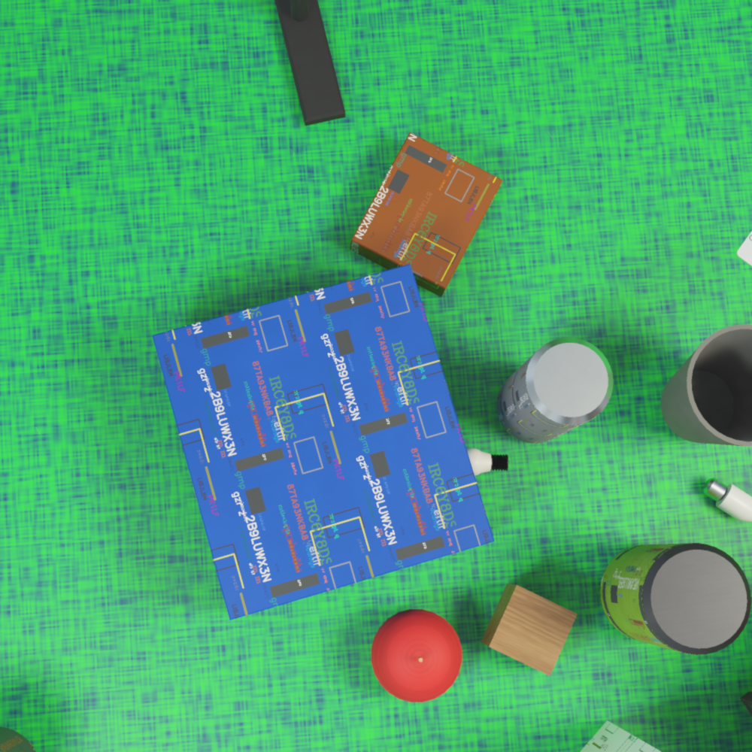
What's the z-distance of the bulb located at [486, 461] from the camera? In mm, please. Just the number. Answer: 844
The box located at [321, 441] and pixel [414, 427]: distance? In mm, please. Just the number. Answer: 59
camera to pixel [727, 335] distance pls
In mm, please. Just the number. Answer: 787
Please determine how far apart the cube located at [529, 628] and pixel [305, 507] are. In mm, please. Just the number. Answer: 169
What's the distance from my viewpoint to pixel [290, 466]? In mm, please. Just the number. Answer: 768
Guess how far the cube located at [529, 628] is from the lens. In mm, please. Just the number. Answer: 801
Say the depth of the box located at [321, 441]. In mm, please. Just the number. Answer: 772
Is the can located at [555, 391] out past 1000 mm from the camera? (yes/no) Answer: No
